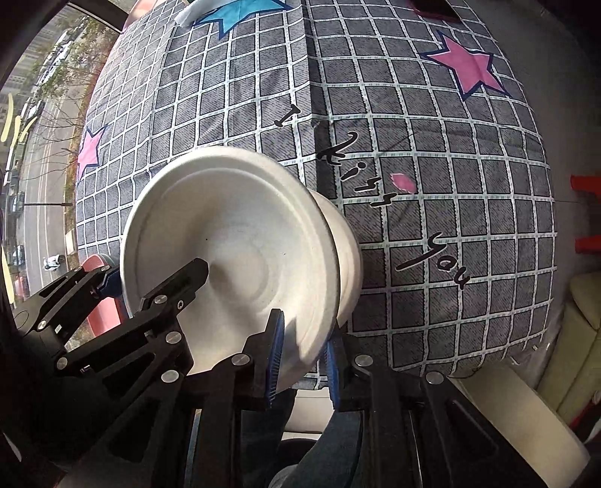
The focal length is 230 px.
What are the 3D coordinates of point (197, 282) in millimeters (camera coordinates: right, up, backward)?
(-64, -16, -131)

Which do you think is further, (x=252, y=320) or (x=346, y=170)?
(x=346, y=170)

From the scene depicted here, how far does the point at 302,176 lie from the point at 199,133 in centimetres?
13.7

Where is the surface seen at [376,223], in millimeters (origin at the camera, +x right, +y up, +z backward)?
(68, 29, -202)

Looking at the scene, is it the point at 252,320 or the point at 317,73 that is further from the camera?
the point at 317,73

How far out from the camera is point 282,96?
0.201 meters

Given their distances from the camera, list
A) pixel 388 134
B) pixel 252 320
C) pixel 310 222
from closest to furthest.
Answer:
pixel 310 222 < pixel 252 320 < pixel 388 134

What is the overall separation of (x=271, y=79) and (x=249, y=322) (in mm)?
245

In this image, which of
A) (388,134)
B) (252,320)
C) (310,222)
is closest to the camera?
(310,222)

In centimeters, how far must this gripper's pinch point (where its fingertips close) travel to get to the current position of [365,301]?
10.0

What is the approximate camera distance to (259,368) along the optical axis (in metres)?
0.071

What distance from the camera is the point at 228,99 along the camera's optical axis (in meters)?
0.212

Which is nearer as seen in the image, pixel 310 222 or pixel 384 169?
pixel 310 222

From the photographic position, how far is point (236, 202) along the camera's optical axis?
0.414 ft

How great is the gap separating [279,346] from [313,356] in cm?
1.6

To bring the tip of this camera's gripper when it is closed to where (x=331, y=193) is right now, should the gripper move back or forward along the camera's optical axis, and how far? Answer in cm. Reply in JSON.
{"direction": "forward", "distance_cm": 7.5}

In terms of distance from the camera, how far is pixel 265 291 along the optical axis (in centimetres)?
14.1

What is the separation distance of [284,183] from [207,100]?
22.5cm

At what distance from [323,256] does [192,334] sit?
112 millimetres

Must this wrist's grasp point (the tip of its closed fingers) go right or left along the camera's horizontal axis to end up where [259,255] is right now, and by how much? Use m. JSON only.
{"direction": "left", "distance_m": 0.027}

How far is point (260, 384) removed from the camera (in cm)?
6.4

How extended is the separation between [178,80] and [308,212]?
1.022 ft

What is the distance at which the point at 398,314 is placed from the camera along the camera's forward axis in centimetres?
20.5

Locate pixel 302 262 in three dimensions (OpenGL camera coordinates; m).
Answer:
(0.000, -0.003, -0.124)

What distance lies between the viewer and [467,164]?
0.584ft

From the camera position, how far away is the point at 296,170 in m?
0.206

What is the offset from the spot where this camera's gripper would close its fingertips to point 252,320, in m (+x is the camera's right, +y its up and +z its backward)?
(-0.033, -0.006, -0.014)
